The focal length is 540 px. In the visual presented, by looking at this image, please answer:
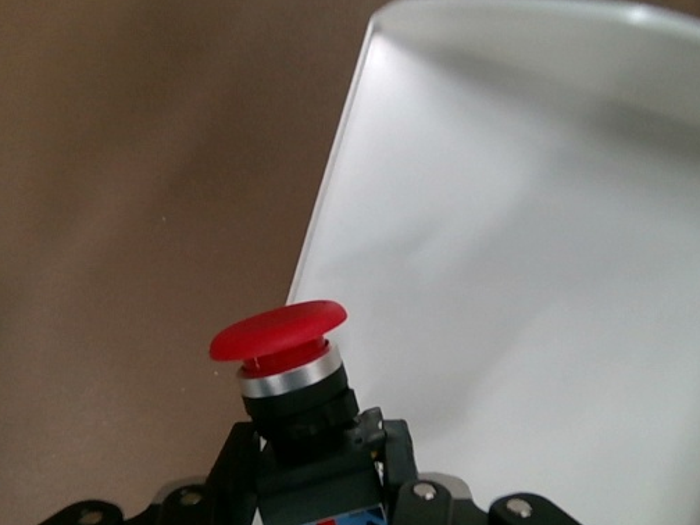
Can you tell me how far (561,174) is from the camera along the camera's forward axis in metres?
0.217

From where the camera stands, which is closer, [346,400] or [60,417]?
[346,400]

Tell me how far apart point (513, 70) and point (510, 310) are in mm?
96

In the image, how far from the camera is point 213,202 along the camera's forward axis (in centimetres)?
36.0

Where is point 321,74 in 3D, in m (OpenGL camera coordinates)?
(-0.019, 0.125, -0.354)

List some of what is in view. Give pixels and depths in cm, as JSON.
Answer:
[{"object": "red-capped black-and-blue push button", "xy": [284, 367], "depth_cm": 14.2}]

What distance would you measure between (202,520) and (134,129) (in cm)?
30.7

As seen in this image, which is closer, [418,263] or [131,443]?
[418,263]

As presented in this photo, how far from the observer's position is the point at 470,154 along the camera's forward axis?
21.7 cm

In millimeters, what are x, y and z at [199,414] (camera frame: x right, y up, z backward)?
(-103, -104, -371)

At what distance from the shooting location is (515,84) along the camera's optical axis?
0.209 meters

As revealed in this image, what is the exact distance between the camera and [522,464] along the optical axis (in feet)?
0.745

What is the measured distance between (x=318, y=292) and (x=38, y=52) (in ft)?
0.924

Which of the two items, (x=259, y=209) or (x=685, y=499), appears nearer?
(x=685, y=499)

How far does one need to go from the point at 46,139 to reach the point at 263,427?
30.6 centimetres

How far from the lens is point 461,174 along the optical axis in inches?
8.57

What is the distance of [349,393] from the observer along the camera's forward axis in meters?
0.148

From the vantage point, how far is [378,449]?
144 mm
